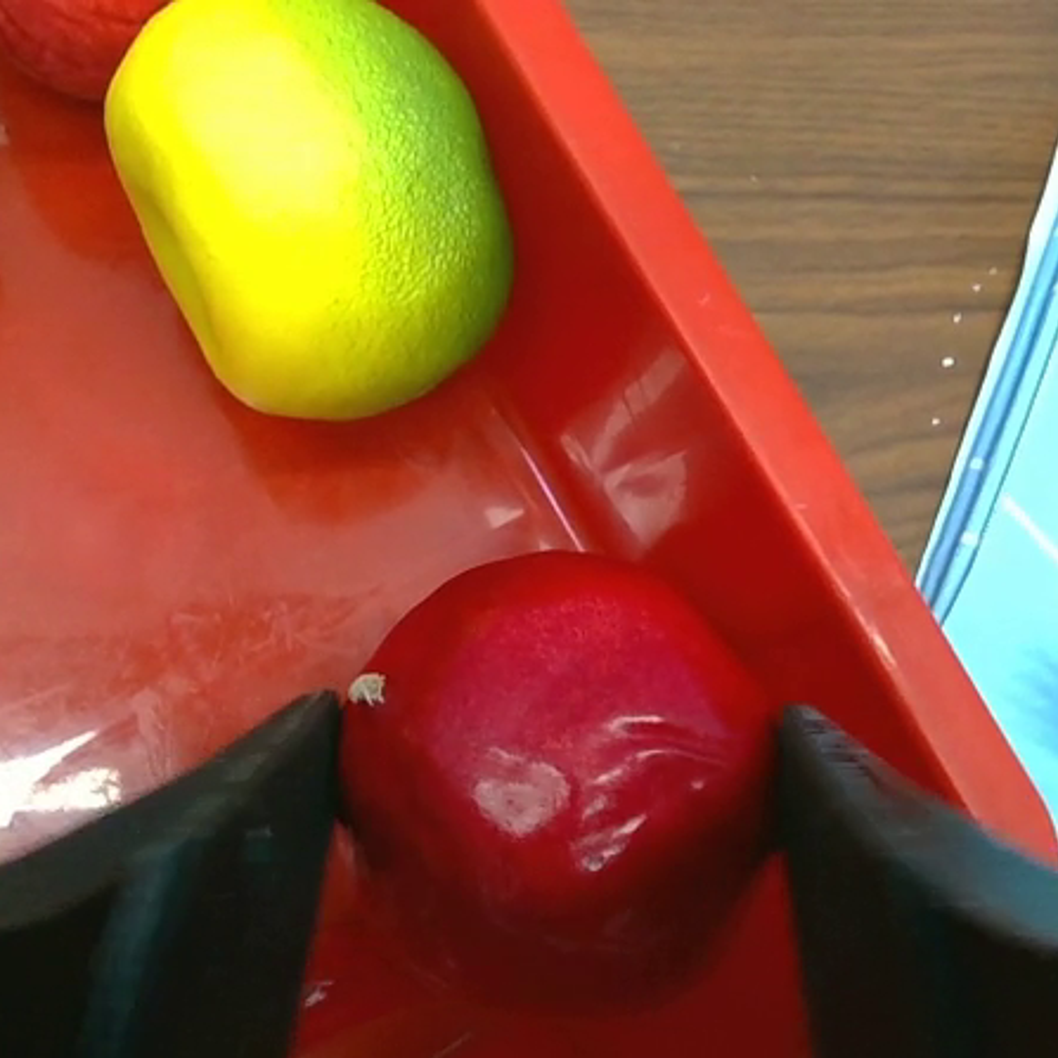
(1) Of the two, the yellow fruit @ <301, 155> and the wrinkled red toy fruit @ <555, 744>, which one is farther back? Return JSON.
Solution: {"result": "yellow fruit"}
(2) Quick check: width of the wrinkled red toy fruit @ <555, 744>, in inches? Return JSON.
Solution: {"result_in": 2.3}
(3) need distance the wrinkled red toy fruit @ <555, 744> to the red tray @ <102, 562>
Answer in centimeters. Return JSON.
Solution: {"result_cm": 11.6}
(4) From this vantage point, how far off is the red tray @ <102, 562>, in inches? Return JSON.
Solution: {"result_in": 7.1}
